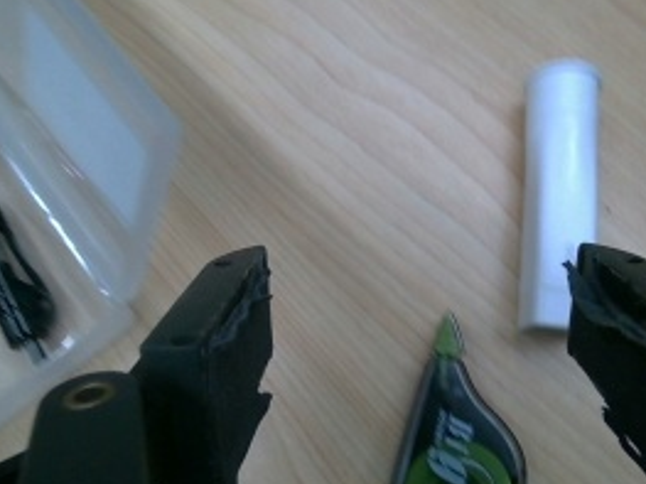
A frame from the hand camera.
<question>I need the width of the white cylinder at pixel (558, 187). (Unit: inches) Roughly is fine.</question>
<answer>I'd put it at 1 inch.</answer>
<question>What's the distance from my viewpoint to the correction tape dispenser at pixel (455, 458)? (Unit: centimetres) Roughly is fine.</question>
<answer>It's roughly 15 centimetres from the lens.</answer>
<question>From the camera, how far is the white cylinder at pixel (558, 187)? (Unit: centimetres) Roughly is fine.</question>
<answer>Estimated at 17 centimetres.</answer>
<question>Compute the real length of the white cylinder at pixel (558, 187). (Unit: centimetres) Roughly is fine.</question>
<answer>Around 9 centimetres, longest side.</answer>
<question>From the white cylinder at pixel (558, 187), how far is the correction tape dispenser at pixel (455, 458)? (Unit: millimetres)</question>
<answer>It comes to 88 millimetres.</answer>
